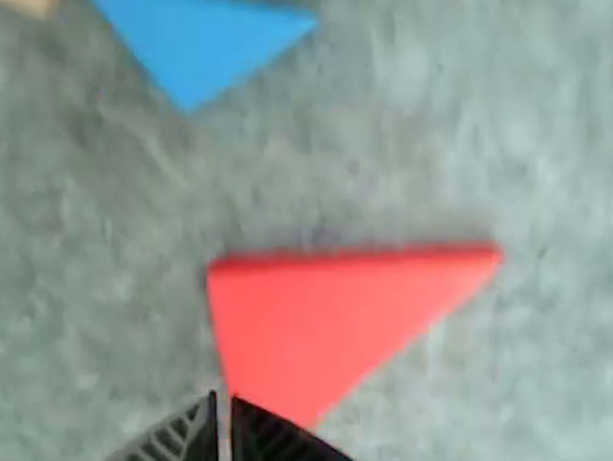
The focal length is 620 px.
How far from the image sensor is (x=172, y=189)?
147 mm

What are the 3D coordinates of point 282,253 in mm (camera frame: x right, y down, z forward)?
(-6, 6, 156)

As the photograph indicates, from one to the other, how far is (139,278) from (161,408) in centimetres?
4.7

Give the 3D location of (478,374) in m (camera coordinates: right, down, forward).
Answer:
(0.048, 0.040, 0.177)

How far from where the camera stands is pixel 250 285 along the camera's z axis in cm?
15.8

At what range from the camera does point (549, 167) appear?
0.459 feet

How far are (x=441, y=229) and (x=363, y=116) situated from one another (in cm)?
3.5

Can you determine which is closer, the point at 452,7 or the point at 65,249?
the point at 452,7

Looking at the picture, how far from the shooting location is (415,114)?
13.4cm

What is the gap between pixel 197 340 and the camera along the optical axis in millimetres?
172

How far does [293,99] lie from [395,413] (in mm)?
104

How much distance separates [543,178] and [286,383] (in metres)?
0.086

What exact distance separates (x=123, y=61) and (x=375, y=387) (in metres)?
0.113

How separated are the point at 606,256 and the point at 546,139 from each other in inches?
1.43

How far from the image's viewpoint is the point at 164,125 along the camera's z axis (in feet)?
0.452

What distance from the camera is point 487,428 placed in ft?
0.624

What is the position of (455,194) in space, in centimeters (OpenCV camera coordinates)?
(3.4, -0.8, 14.5)

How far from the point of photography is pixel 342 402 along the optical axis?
186mm

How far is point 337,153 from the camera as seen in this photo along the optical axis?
0.139 m

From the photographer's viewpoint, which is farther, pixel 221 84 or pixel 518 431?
pixel 518 431

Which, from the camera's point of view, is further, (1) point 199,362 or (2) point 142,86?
(1) point 199,362
